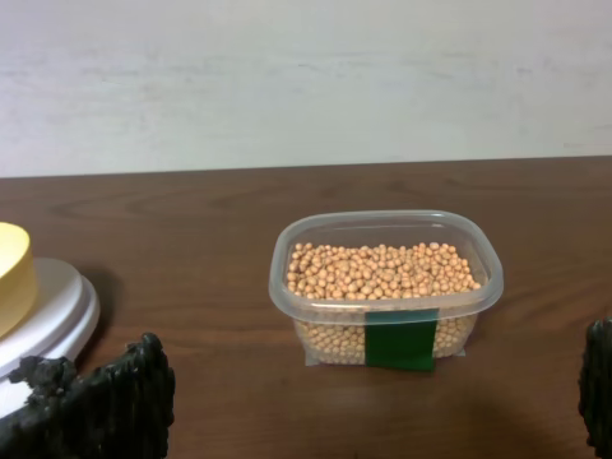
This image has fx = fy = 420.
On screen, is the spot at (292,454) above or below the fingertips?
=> The spot at (292,454) appears below the fingertips in the image.
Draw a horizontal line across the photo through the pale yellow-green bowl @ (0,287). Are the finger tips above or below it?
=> The finger tips appear below the pale yellow-green bowl @ (0,287) in the photo.
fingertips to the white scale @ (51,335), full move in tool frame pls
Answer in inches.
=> The gripper should go 8.5 in to the left, 4.5 in down and 6.0 in forward.
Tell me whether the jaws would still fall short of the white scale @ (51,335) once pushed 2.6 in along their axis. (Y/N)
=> Y
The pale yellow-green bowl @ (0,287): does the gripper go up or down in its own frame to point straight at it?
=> Move the gripper down.
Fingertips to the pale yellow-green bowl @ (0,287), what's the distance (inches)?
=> 11.1 in away.
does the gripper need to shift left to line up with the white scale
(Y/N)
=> Y
